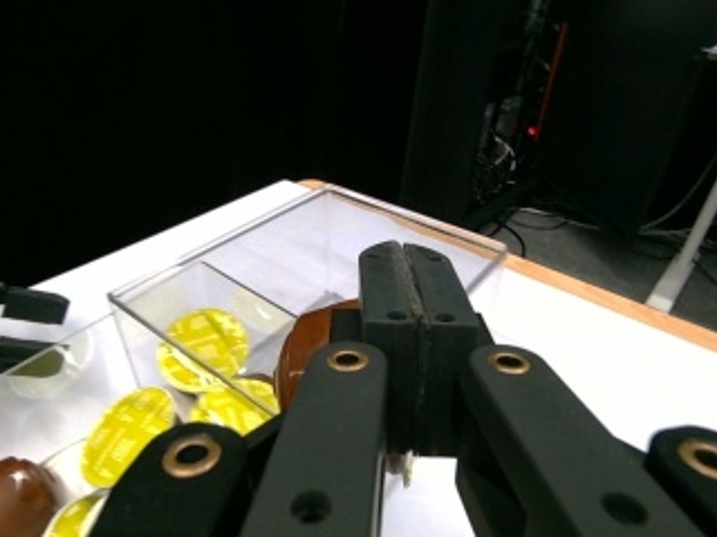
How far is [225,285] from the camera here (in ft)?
0.95

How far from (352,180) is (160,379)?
1.45 meters

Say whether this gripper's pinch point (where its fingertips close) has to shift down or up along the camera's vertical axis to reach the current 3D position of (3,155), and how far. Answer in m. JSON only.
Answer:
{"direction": "up", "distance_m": 0.240}

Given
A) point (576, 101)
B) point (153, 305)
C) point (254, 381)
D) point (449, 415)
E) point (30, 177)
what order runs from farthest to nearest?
point (576, 101) → point (30, 177) → point (153, 305) → point (254, 381) → point (449, 415)

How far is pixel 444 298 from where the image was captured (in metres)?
0.09

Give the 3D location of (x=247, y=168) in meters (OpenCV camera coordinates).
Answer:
(-0.339, -0.305, 1.491)

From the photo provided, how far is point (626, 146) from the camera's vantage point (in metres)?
1.53

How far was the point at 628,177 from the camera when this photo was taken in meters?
1.54

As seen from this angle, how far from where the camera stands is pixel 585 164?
5.674ft

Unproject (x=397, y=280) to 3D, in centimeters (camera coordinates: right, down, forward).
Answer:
(0.8, 0.2, 9.7)

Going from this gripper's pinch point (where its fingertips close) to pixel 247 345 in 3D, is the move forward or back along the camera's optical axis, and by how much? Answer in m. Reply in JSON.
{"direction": "forward", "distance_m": 0.180}

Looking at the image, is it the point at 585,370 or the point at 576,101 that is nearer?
the point at 585,370

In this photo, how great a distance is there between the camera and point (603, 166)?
164.6 cm

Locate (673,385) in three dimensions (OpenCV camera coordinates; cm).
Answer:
(23.9, 8.9, 36.6)

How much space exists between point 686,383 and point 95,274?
520 millimetres

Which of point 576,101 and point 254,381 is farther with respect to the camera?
point 576,101

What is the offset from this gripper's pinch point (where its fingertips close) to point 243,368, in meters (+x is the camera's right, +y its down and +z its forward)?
(-0.076, 0.052, 0.172)

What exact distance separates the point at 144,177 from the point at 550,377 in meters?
1.35

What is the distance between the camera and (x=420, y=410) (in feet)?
0.28

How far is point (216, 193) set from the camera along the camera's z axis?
1.45 metres

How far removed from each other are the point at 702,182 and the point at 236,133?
1546 mm

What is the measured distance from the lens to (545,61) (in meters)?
1.83

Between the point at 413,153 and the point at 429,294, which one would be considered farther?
the point at 413,153

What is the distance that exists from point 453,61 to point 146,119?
0.86 m

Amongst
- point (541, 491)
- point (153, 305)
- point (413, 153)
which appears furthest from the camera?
point (413, 153)

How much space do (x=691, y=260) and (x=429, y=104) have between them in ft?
3.38

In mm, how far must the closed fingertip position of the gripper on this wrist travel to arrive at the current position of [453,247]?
231
